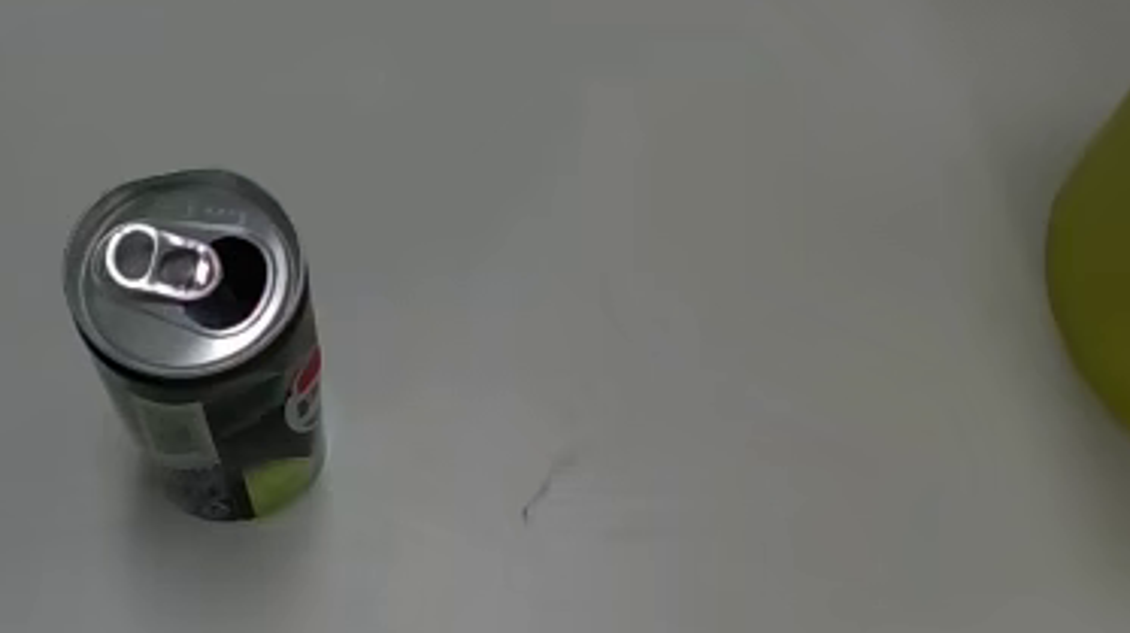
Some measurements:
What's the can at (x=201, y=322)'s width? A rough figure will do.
Approximately 5 centimeters.
